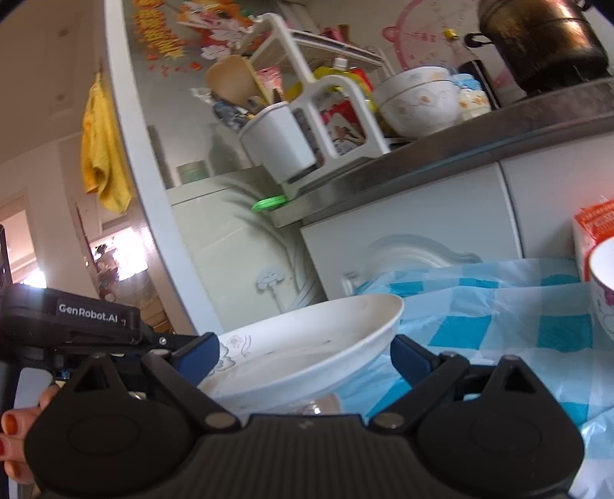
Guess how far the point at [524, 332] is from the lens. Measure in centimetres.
About 18.4 cm.

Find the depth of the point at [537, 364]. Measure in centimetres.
That's 14.5 cm.

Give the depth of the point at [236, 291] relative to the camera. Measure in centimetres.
That's 54.4 cm.

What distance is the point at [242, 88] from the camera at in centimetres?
It's 38.5 cm away.

